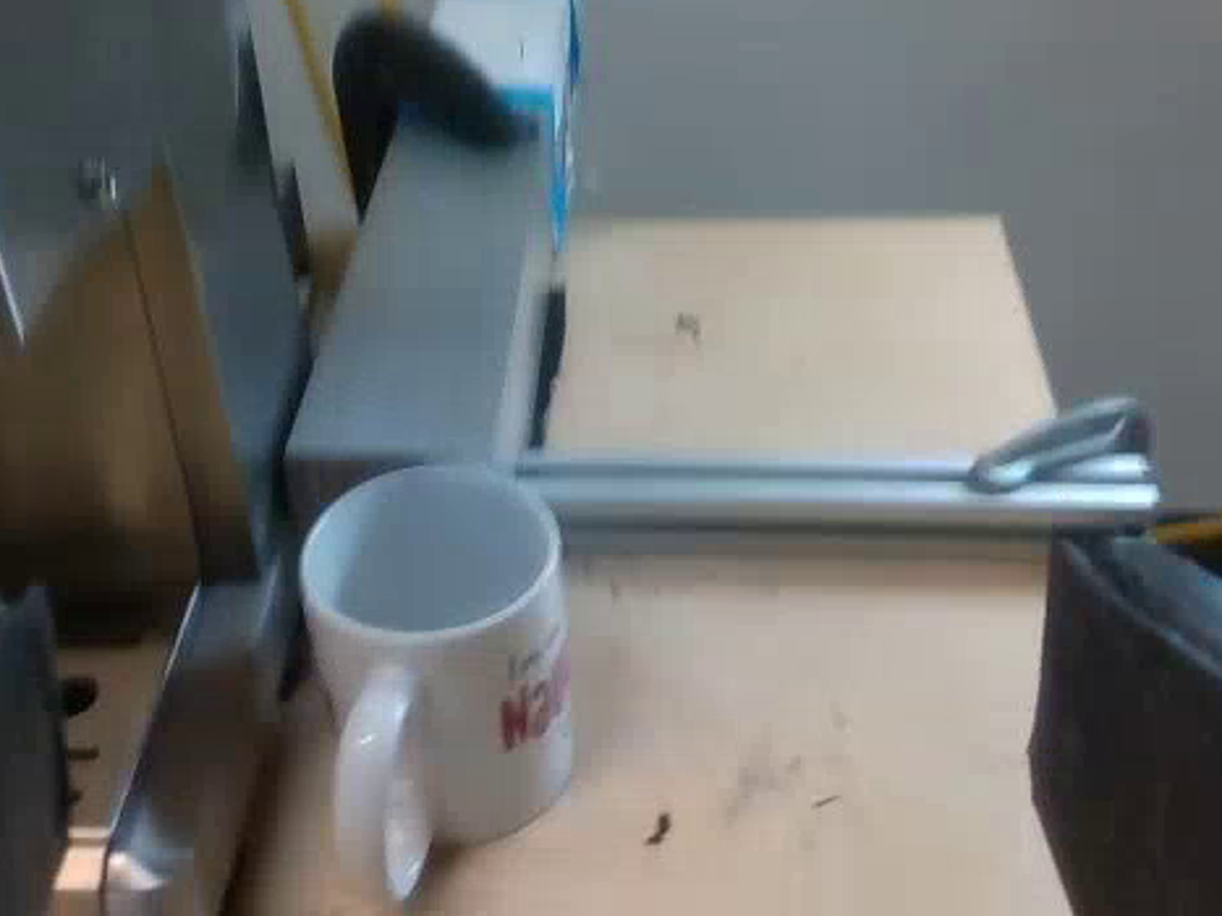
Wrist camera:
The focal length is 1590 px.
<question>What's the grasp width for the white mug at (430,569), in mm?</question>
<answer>72 mm</answer>
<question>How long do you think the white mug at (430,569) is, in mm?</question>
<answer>117 mm</answer>
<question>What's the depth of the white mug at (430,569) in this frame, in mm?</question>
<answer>533 mm</answer>
